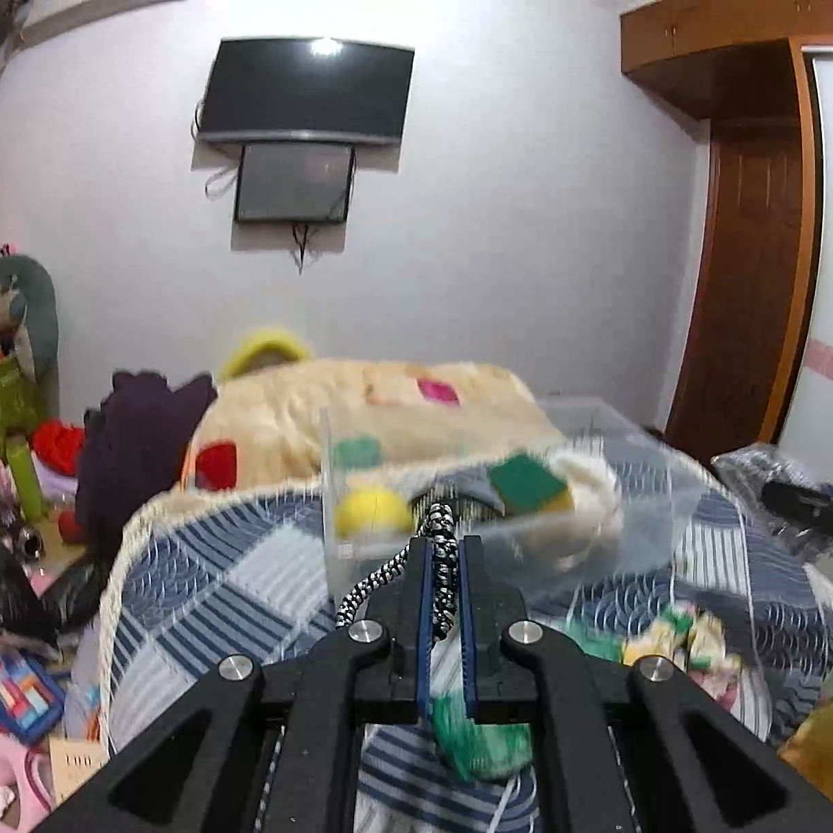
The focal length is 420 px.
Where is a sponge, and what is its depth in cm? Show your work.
Position in the image: (521, 478)
Opposite edges: (503, 502), (554, 475)
Span in the image = √((554 − 503)² + (502 − 475)²) = 58 px
Physical span ≈ 3.7 cm
Distance from the camera = focal length × physical span / span in the image = 420 × 3.7 / 58 = 26.8 cm
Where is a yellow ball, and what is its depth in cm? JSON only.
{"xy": [372, 509], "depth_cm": 24.1}
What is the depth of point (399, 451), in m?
0.368
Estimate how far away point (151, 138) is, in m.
0.914
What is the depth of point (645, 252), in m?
1.900
